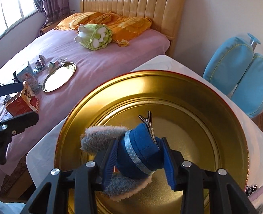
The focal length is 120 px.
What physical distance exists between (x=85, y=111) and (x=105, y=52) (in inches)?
27.50

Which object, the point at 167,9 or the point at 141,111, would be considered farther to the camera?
the point at 167,9

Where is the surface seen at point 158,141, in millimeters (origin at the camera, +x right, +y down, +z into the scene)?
(26, 34, 115)

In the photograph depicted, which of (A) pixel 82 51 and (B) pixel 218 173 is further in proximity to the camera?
(A) pixel 82 51

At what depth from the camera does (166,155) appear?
0.282 feet

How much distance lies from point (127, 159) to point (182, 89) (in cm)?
16.4

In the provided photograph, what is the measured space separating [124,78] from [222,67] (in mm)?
598

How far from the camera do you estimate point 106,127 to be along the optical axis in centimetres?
13.1

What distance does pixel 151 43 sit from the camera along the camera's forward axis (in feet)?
2.633

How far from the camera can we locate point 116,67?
0.692 meters

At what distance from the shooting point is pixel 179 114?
23.9cm

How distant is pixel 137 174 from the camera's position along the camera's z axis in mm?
108

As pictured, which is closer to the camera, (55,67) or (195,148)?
(195,148)

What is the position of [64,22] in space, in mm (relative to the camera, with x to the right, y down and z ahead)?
(-1013, -1234, 1259)

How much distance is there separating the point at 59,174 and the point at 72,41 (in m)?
1.240

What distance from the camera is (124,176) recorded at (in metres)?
0.115

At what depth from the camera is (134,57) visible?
73.9 cm

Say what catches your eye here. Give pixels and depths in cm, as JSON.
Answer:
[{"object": "open tin", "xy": [208, 107], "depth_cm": 19.0}, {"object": "fuzzy clip", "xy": [138, 155], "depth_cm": 10.3}]
